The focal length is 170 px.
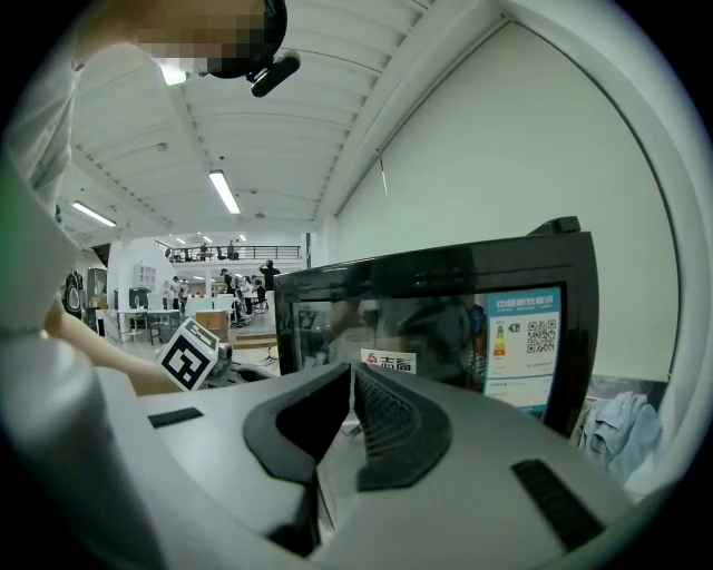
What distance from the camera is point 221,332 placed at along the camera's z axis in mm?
2875

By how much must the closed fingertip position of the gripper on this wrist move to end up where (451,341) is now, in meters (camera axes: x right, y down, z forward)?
(0.094, 0.000, 0.032)

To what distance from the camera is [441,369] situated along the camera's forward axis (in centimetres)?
14.2

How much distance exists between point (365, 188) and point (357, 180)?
296mm

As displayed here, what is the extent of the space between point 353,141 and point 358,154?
173 millimetres

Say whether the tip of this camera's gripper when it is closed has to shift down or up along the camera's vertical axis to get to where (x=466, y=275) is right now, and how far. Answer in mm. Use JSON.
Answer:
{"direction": "up", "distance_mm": 59}

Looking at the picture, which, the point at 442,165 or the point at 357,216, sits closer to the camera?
the point at 442,165

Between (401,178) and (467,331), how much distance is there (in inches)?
63.00

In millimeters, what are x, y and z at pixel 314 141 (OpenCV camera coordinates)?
(-523, -1752, 1705)

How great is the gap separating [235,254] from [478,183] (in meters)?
5.397

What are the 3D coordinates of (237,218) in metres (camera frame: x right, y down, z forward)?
(-2.541, -1.372, 3.045)

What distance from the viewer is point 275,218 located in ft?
10.775

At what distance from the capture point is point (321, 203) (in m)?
2.988

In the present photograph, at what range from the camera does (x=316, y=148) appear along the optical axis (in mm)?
1824

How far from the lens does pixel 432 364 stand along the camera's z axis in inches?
5.72

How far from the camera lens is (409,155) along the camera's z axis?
1219mm

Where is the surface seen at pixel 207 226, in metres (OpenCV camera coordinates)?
(-3.216, -1.217, 2.843)

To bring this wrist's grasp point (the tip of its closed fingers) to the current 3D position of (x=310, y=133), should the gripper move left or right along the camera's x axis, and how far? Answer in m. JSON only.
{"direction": "left", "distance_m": 0.540}

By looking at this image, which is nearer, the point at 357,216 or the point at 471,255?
the point at 471,255

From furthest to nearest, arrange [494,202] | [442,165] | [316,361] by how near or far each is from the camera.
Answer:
[442,165] → [494,202] → [316,361]

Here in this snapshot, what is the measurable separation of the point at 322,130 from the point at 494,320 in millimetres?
2367

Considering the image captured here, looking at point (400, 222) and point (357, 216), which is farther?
point (357, 216)

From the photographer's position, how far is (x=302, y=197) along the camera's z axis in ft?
9.340

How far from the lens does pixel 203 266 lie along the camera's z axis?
3.893 metres

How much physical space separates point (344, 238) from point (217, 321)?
3.071 meters

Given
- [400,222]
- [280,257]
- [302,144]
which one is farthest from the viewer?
[280,257]

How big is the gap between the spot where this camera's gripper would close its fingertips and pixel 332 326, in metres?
0.098
